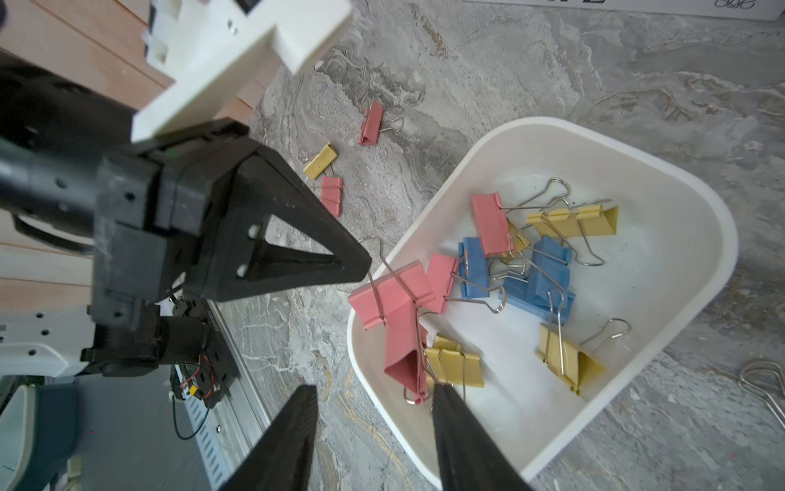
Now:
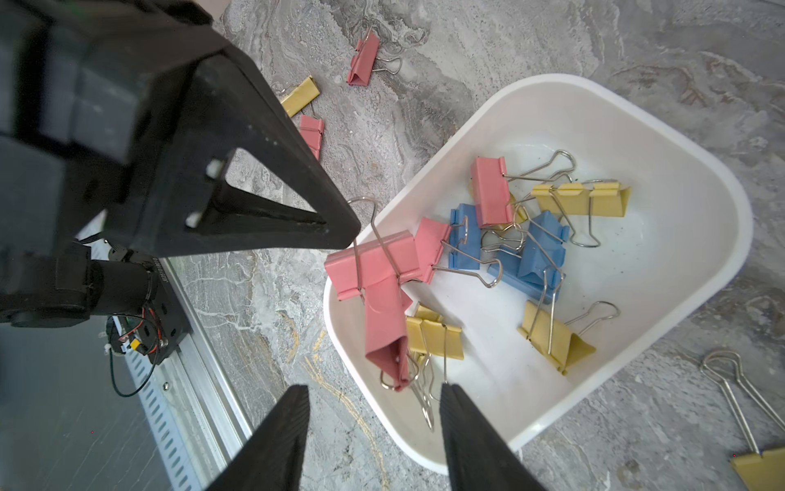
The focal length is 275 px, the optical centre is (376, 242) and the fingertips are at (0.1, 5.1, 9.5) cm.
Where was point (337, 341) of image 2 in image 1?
[357, 367]
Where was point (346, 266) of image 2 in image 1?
[366, 297]
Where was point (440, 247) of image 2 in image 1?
[450, 279]
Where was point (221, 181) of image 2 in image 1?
[260, 240]
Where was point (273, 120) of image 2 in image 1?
[291, 190]
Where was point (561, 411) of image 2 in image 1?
[573, 430]
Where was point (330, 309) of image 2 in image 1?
[353, 337]
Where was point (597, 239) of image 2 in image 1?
[600, 257]
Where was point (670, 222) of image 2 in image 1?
[669, 234]
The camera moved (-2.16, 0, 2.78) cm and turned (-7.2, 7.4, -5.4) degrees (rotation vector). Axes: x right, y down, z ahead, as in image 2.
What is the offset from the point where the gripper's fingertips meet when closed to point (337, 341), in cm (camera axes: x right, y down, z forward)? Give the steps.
Match in image 1: (357, 367)
Lens distortion: small, but non-square pixels can throw off triangulation
Estimated depth ≈ 21.1 cm
Right of the camera ≈ -3.0 cm
Down from the camera ≈ 7.1 cm
Offset = (right, down, depth) - fingertips = (-3.0, 7.1, 21.1) - (0.1, 5.1, 9.5) = (-3.1, 2.0, 11.6) cm
Would closing now pinch that exact spot? no
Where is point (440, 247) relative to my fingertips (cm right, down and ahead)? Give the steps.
Match in image 1: (450, 279)
Lens distortion: small
With the camera's turn undone = (450, 279) rotated by (7.2, -7.4, 5.4) degrees = (410, 249)
Shift in x = 410 - 440 = -30 px
Pixels from centre = 410 - 376 = 34 px
Depth = (focal length × move right - pixels from centre × move ahead) / shift = (275 × (-2.16) - 34 × 2.78) / (-30) = (-594 - 94.52) / (-30) = -688.52 / (-30) = 23.0 cm
Right of the camera = (x - centre x) × depth / focal length = (440 - 376) × 23.0 / 275 = 5.4 cm
Down from the camera = (y - centre y) × depth / focal length = (247 - 242) × 23.0 / 275 = 0.4 cm
Offset = (right, down, depth) - fingertips = (5.4, 0.4, 23.0) - (0.1, 5.1, 9.5) = (5.3, -4.7, 13.5) cm
Would closing now pinch that exact spot? no
